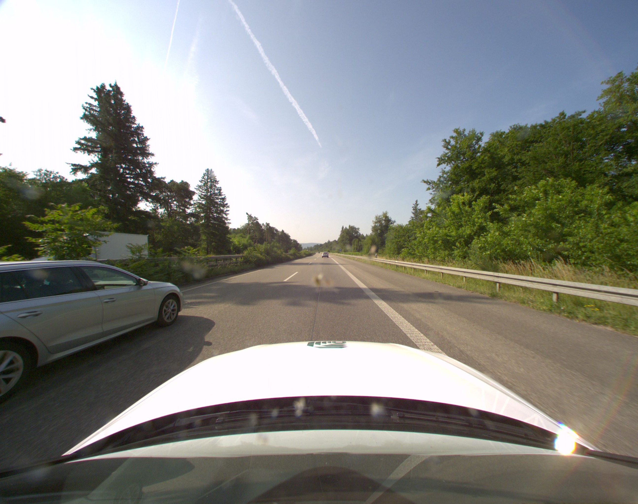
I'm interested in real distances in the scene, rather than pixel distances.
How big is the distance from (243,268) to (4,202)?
29005 millimetres

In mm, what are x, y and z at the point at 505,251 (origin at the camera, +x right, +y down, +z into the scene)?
(8576, 46, 11244)

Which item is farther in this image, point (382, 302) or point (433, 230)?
point (433, 230)

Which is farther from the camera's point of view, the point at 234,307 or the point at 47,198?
the point at 47,198

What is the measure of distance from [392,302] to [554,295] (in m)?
4.05

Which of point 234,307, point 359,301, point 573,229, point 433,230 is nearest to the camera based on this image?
point 234,307

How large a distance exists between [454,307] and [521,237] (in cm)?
900

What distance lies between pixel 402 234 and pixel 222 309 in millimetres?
25446

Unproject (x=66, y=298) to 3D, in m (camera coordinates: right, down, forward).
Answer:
(-3.45, 0.64, 3.20)

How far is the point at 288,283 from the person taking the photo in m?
11.4

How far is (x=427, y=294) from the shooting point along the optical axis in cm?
812

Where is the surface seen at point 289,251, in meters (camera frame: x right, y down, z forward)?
(-8.09, 0.10, 57.01)

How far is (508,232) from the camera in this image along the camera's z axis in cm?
1248

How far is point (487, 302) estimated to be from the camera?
22.4 feet

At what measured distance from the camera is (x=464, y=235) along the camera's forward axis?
15.9 metres

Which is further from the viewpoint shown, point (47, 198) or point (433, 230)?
point (47, 198)

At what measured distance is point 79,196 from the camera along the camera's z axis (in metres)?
29.7

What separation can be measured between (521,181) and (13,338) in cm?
2934

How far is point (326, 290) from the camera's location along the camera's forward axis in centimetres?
936

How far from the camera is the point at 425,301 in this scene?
7107 millimetres

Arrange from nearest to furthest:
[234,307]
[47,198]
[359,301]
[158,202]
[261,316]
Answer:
[261,316]
[234,307]
[359,301]
[47,198]
[158,202]

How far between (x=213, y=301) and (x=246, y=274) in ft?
31.1

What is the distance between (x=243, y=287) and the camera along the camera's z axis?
1038cm
